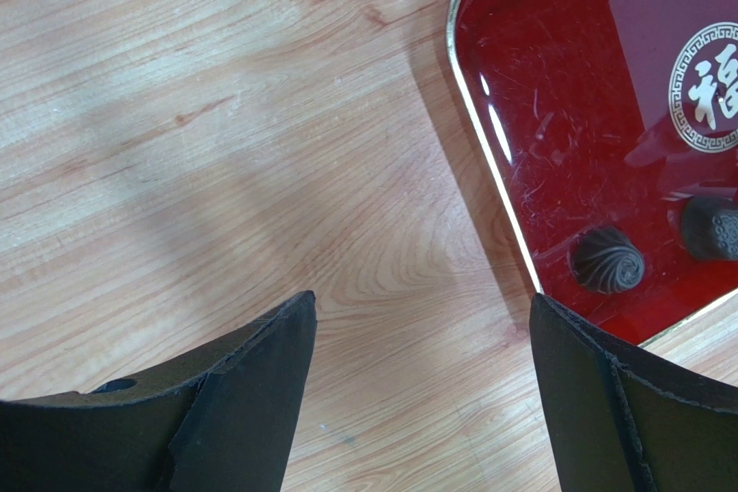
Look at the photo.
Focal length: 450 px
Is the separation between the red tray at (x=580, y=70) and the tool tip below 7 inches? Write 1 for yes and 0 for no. 1
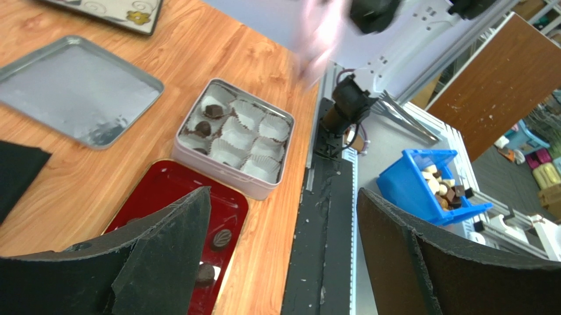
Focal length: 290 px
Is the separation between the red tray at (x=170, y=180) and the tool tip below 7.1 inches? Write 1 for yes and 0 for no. 0
